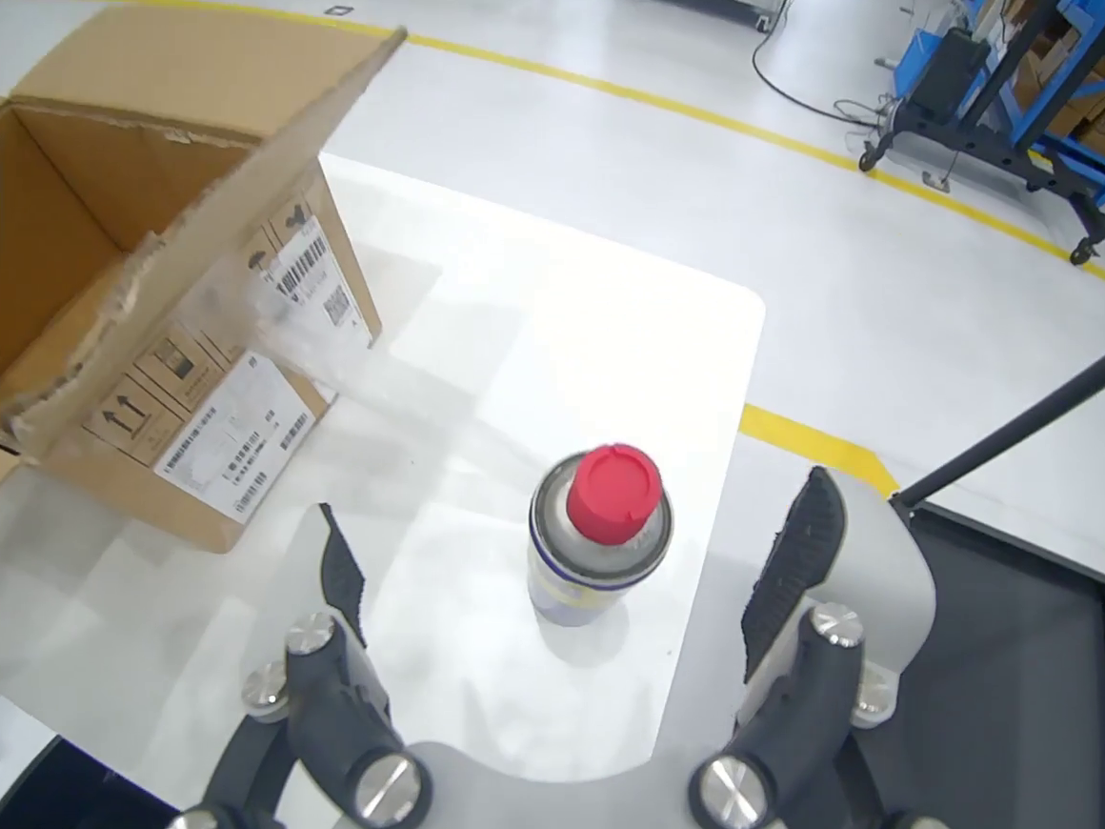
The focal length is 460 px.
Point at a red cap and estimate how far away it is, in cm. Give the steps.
Pixel: (618, 488)
Edge pixels: (591, 539), (636, 449)
Apparent size = √((636 - 591)² + (539 - 449)²) = 101 px
Physical size ≈ 3.9 cm
Depth = focal length × physical size / apparent size = 460 × 3.9 / 101 = 17.8 cm
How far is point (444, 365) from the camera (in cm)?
41.2
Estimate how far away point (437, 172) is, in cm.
155.5
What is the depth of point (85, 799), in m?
0.501
